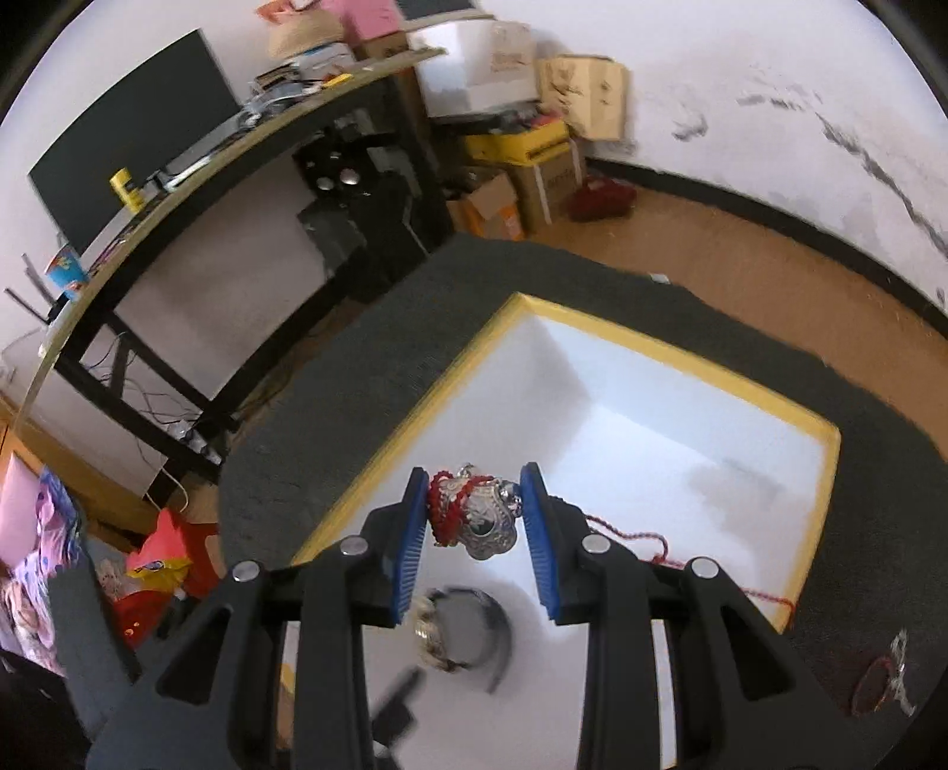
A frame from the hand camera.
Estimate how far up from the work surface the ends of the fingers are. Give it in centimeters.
approx. 16.2 centimeters
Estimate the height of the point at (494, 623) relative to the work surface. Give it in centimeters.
approx. 1.5 centimeters
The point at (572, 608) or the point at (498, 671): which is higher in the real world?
the point at (572, 608)
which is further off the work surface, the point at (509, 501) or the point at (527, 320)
the point at (509, 501)
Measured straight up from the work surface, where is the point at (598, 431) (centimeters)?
approx. 0.0 centimeters
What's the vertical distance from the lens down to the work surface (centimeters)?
approx. 28.4 centimeters
